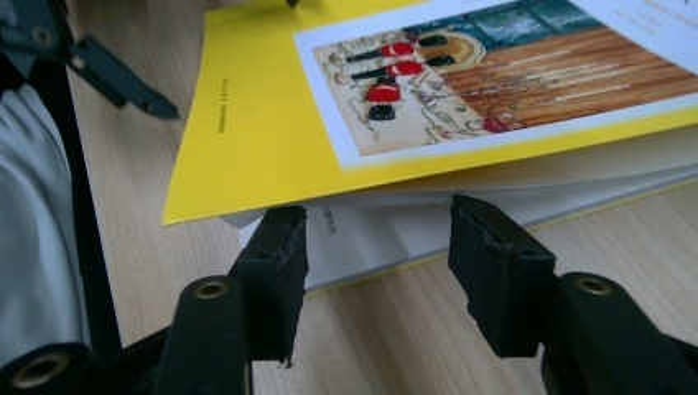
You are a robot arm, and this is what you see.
1. How far off is the point at (32,255) from whoever took this picture? [millimetres]
191 millimetres
2. depth of the point at (409,310)
[millimetres]
130 millimetres
3. What's the z-distance of the point at (379,316) from the camera? [millimetres]
130 millimetres
